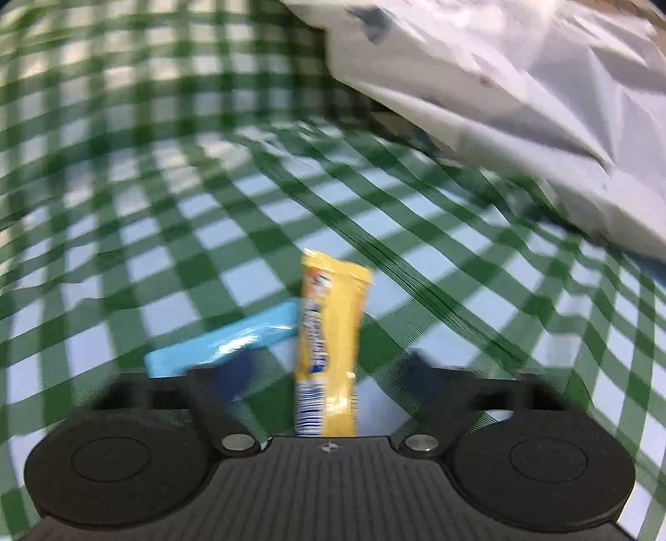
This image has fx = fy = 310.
Operator: Need to know if pixel (314, 210) is further from the camera than the yellow bar @ (331, 329).
Robot: Yes
Operator: Less than 260 mm between the lens and the blue stick @ (225, 346)?
Robot: Yes
Operator: Using depth, how far is pixel (568, 329) from pixel (314, 210)? Reply in plain English.
Robot: The vector from pixel (568, 329) to pixel (314, 210) has a length of 216 mm.
